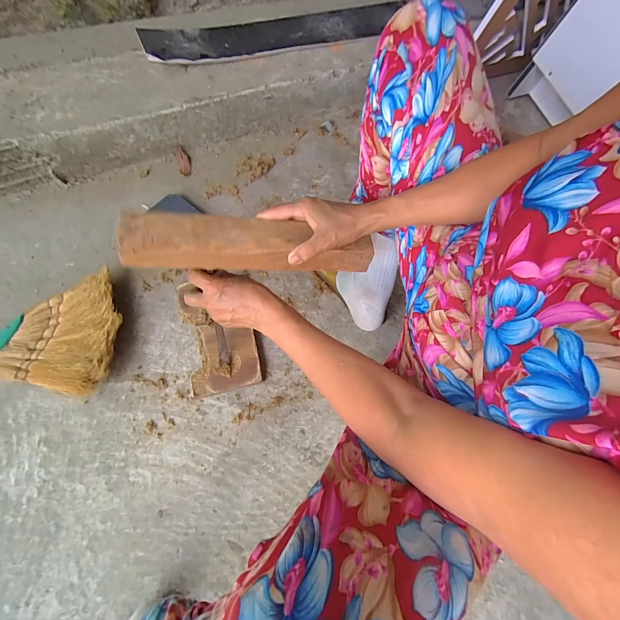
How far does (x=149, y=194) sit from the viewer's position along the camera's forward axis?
2.111 feet

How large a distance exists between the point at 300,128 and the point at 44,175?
0.533 metres

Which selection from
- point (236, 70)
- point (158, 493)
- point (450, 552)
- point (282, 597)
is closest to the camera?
point (282, 597)

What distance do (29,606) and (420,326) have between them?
0.647 m

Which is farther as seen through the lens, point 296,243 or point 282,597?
point 296,243

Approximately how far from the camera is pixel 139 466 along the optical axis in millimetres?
501

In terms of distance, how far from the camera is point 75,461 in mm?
488

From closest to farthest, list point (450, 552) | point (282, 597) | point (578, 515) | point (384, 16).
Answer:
1. point (578, 515)
2. point (282, 597)
3. point (450, 552)
4. point (384, 16)

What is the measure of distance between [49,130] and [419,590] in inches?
30.39

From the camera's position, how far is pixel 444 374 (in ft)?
1.037

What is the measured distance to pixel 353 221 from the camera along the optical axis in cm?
37.6

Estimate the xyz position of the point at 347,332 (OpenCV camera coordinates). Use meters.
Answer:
(0.076, 0.046, 0.625)

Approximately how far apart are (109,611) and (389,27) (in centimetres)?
86.4

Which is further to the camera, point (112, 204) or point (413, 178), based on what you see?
point (112, 204)

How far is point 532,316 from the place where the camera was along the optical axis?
0.212 m

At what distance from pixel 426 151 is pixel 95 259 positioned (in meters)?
0.600

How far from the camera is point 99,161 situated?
60.6cm

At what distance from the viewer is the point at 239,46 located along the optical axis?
2.026 feet

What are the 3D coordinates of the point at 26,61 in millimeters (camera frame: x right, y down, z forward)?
(-495, -434, 541)

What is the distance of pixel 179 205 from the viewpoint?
639 mm

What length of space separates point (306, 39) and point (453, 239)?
58.1 centimetres

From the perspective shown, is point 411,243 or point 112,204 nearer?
point 411,243

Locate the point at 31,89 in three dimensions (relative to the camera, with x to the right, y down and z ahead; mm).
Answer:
(-478, -378, 531)
